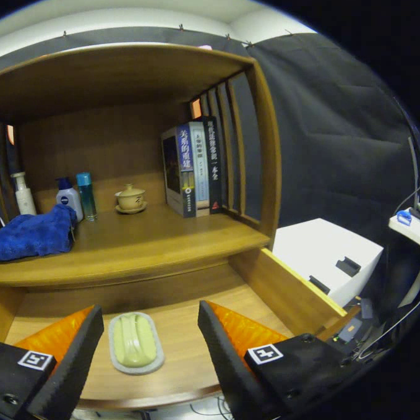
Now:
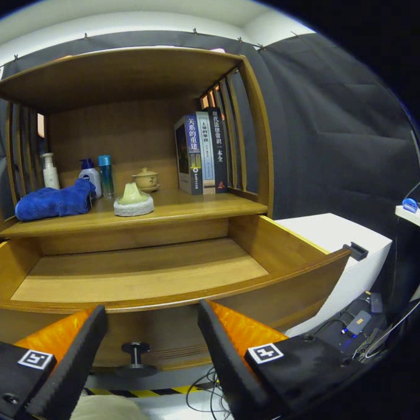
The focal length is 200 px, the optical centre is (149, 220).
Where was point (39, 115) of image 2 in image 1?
[8, 126]
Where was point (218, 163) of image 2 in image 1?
[212, 182]
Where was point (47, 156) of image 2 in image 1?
[18, 176]
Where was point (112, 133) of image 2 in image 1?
[90, 145]
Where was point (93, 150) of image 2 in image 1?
[71, 166]
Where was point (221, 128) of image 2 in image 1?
[217, 140]
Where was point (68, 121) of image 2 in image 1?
[41, 132]
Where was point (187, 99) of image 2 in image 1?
[175, 103]
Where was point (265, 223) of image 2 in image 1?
[271, 259]
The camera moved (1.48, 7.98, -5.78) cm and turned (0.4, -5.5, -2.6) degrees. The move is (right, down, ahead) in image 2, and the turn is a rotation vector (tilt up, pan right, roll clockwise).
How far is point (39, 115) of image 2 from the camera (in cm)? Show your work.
In image 1: (8, 126)
Lens distortion: too large to triangulate
Estimated depth ~ 50.6 cm
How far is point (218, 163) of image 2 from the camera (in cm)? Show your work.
In image 1: (212, 182)
Lens distortion: too large to triangulate
Estimated depth ~ 47.9 cm
